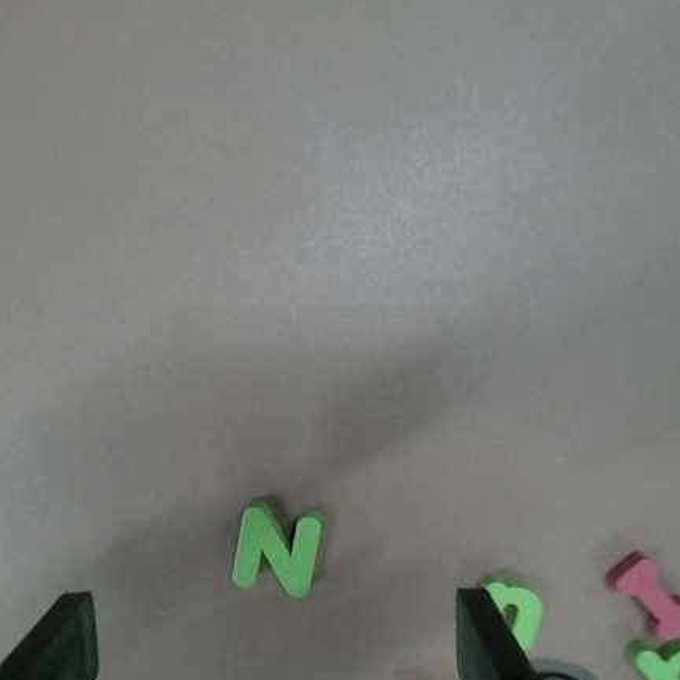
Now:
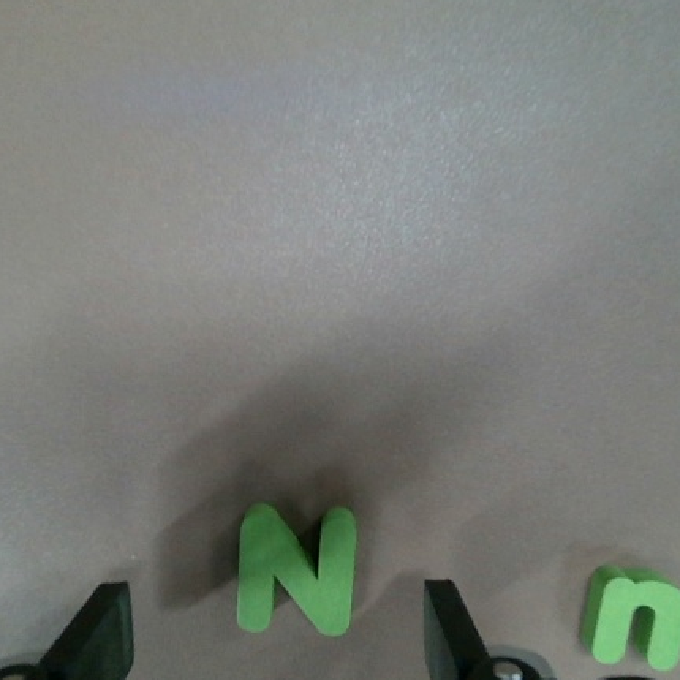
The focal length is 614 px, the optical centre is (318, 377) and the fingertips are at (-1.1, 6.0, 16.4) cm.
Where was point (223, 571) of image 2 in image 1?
[226, 543]
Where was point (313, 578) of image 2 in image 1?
[288, 555]
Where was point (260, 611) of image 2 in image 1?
[248, 573]
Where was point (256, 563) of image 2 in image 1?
[250, 540]
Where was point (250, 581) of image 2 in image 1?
[244, 551]
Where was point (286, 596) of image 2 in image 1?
[268, 565]
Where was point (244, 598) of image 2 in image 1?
[239, 563]
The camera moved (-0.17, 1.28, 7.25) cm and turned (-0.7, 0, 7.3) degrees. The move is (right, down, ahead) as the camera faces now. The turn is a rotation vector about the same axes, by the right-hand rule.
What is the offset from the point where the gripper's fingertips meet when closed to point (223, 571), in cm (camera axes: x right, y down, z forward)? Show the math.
In image 1: (226, 543)
Lens distortion: small
With the camera's turn undone = (226, 543) rotated by (0.7, 0, -7.3) degrees = (248, 545)
Shift in y = 545 - 571 = -26 px
Pixels from centre = 545 - 377 = 168 px
Depth = (focal length * move down - pixels from centre * move ahead) / shift = (614 * 1.28 - 168 * 7.25) / (-26) = (785.92 - 1218) / (-26) = -432.08 / (-26) = 16.6 cm
Right of the camera = (x - centre x) * depth / focal length = (223 - 318) * 16.6 / 614 = -2.6 cm
Down from the camera = (y - centre y) * depth / focal length = (571 - 377) * 16.6 / 614 = 5.2 cm
Offset = (right, down, depth) - fingertips = (-2.6, 5.2, 16.6) - (-1.1, 6.0, 16.4) = (-1.5, -0.8, 0.2) cm
Would closing now pinch that exact spot? yes
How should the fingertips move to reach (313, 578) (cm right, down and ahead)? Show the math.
In image 1: (288, 555)
Lens distortion: small
With the camera's turn undone = (288, 555) rotated by (0.7, 0, -7.3) degrees = (310, 549)
Shift in y = 549 - 578 = -29 px
Pixels from centre = 549 - 377 = 172 px
Depth = (focal length * move down - pixels from centre * move ahead) / shift = (614 * 1.28 - 172 * 7.25) / (-29) = (785.92 - 1247) / (-29) = -461.08 / (-29) = 15.9 cm
Right of the camera = (x - centre x) * depth / focal length = (313 - 318) * 15.9 / 614 = -0.1 cm
Down from the camera = (y - centre y) * depth / focal length = (578 - 377) * 15.9 / 614 = 5.2 cm
Offset = (right, down, depth) - fingertips = (-0.1, 5.2, 15.9) - (-1.1, 6.0, 16.4) = (1.0, -0.8, -0.5) cm
Would closing now pinch that exact spot? yes
